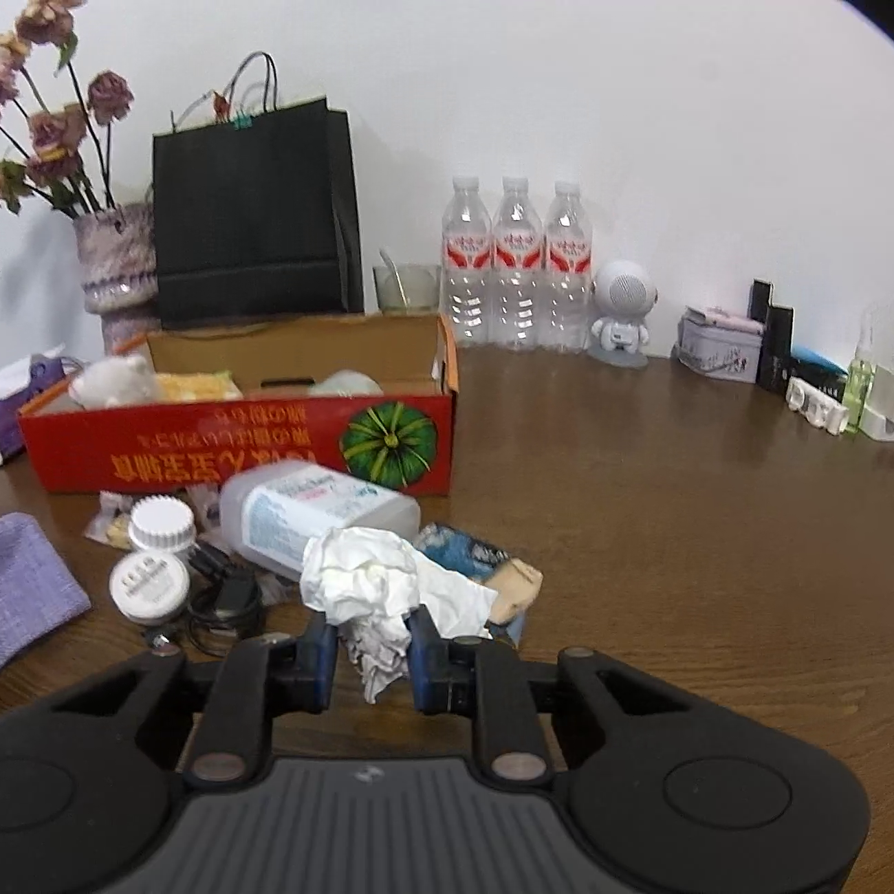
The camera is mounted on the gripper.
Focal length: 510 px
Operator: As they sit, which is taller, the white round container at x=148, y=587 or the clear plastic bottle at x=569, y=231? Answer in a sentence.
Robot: Of the white round container at x=148, y=587 and the clear plastic bottle at x=569, y=231, the clear plastic bottle is taller.
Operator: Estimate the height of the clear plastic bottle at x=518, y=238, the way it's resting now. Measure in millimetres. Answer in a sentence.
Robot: In this pose, the height of the clear plastic bottle at x=518, y=238 is 206 mm.
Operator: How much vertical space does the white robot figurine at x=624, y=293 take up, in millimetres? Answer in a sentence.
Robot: As it sits, the white robot figurine at x=624, y=293 is 120 mm tall.
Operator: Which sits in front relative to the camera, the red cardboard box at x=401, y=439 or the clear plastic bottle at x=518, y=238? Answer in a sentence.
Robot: Weighing the red cardboard box at x=401, y=439 against the clear plastic bottle at x=518, y=238 for camera distance, the nearer is the red cardboard box.
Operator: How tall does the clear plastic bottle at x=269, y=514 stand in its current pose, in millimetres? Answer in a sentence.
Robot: In this pose, the height of the clear plastic bottle at x=269, y=514 is 51 mm.
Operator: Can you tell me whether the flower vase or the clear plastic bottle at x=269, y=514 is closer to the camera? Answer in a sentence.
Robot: Between the flower vase and the clear plastic bottle at x=269, y=514, the one closer to the camera is the clear plastic bottle.
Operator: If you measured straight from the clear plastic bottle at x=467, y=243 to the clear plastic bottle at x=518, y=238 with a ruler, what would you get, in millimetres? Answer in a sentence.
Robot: The estimated distance from the clear plastic bottle at x=518, y=238 to the clear plastic bottle at x=467, y=243 is 63 mm.
